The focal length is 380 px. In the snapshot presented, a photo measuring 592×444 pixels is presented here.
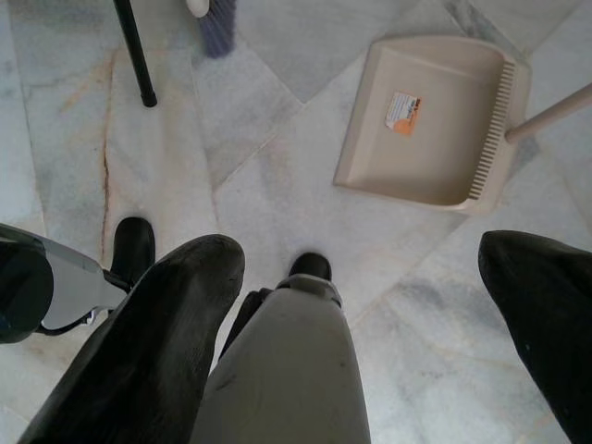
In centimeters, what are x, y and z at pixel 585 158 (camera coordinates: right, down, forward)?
(47.4, -10.3, 60.6)

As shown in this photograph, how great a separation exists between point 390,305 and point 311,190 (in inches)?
9.39

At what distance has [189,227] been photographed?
2.130 ft

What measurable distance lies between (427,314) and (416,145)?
0.283m

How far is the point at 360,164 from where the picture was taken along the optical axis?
62.2 centimetres

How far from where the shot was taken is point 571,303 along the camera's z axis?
6.6 cm

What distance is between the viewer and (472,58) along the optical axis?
0.570 metres

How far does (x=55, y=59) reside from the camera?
66.0 centimetres

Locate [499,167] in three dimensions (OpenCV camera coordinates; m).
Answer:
(0.292, -0.076, 0.531)

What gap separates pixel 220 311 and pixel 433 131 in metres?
0.594

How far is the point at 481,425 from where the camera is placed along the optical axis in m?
0.623

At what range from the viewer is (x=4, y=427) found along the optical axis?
2.157 ft

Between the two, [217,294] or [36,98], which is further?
[36,98]

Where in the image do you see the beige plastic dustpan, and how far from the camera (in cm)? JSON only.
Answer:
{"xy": [435, 156], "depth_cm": 60.4}

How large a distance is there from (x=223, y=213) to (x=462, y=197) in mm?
388

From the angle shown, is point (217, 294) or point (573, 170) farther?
point (573, 170)

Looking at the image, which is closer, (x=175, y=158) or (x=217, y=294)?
(x=217, y=294)

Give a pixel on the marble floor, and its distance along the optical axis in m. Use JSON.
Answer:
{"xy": [277, 175], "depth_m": 0.641}

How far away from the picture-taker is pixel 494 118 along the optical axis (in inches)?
20.85
